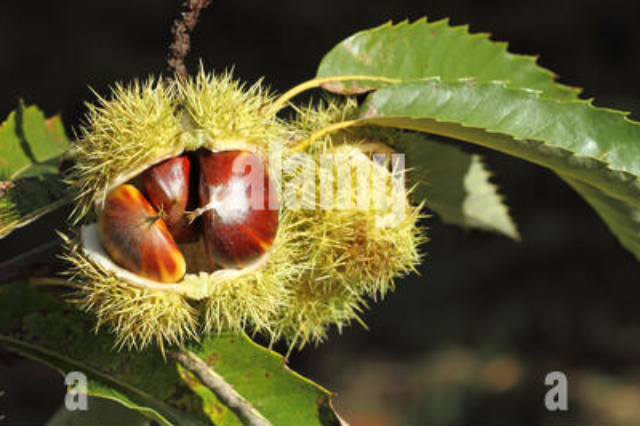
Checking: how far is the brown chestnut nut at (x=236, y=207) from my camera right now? 0.278 metres
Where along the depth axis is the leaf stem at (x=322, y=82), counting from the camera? 0.306 metres
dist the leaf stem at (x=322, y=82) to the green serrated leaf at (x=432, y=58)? 0.033 metres
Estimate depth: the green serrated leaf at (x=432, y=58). 0.317 metres
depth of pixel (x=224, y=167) 0.282 metres
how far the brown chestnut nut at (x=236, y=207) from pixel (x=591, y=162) 0.086 metres
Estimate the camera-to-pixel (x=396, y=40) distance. 0.316 metres
